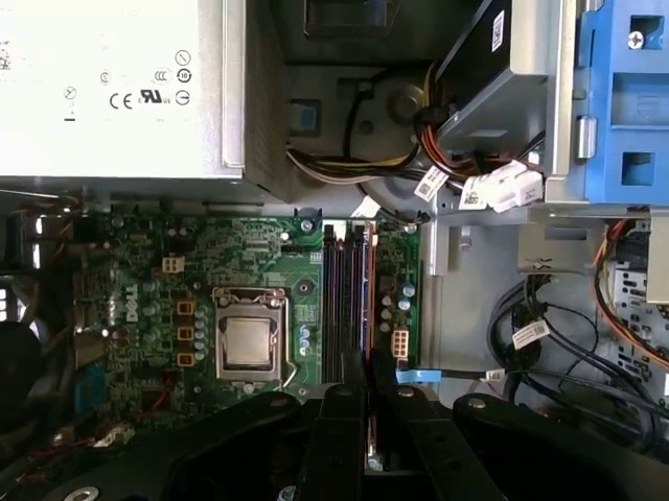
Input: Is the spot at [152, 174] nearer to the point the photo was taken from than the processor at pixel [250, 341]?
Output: Yes
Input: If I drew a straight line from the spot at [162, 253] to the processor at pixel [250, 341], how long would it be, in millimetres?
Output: ~88 millimetres
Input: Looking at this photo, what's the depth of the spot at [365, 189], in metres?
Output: ~0.296 metres
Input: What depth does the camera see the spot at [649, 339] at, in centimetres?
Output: ~27.2 centimetres
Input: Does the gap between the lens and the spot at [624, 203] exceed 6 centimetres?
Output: Yes
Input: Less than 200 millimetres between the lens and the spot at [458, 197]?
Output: No
